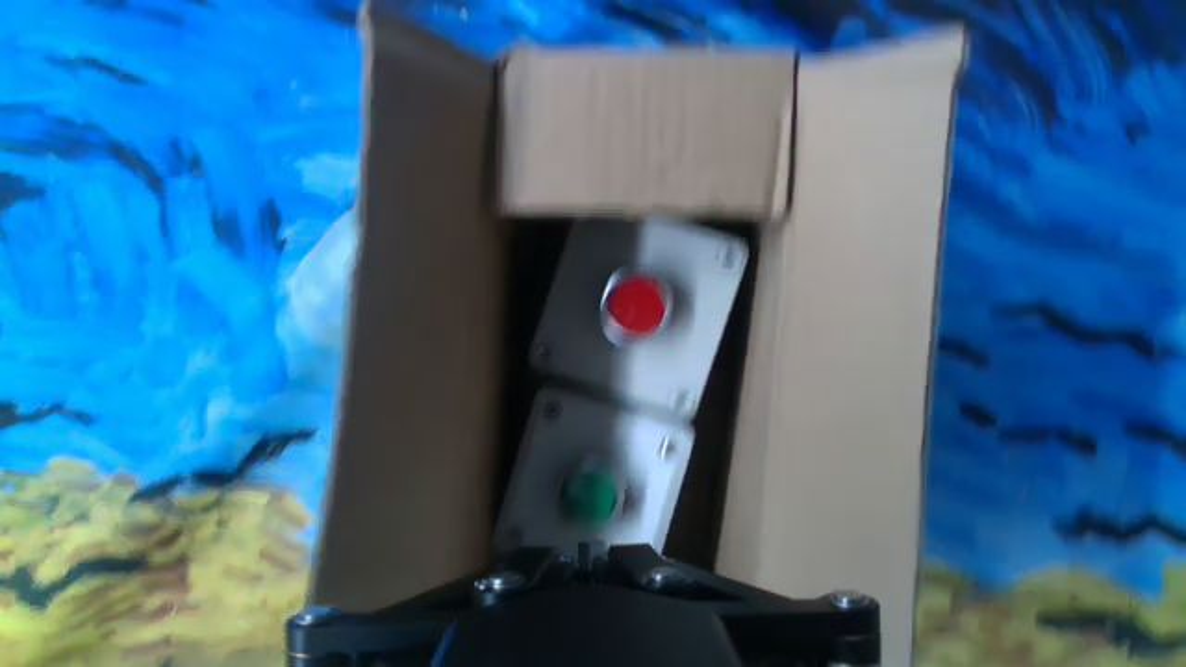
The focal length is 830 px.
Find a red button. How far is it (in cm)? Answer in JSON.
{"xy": [636, 302], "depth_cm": 32.8}
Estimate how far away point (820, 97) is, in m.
0.28
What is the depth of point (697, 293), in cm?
33.7
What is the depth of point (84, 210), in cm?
43.7
